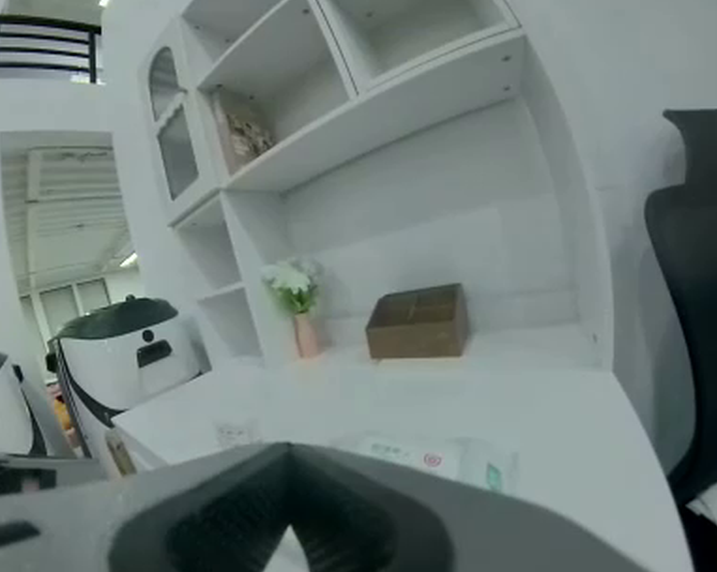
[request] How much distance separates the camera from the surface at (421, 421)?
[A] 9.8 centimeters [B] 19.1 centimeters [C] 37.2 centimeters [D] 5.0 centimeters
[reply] [C]
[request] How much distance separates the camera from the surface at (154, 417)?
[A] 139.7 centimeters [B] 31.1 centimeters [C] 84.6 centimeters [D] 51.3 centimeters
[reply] [D]
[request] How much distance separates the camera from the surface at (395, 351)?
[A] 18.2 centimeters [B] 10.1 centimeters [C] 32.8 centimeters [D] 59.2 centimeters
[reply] [D]
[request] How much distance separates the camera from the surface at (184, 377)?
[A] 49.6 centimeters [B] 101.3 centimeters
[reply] [B]
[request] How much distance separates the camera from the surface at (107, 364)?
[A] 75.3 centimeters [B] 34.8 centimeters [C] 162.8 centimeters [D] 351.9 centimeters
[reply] [A]
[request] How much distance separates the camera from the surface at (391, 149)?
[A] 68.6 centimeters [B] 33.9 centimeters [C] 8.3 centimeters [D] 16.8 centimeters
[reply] [A]
